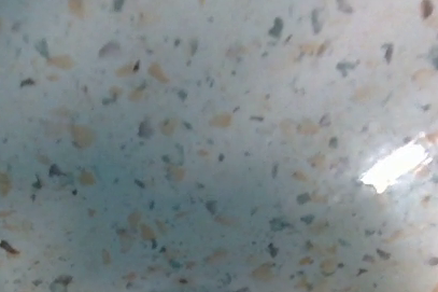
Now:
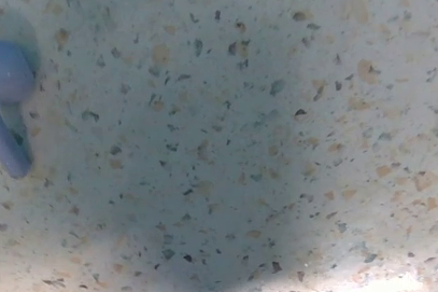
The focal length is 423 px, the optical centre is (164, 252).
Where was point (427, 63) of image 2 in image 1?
out of view
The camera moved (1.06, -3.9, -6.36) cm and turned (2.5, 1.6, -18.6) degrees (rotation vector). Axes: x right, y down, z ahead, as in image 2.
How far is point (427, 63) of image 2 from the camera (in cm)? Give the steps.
Match in image 1: out of view, so can't triangulate
Depth ≈ 9.1 cm
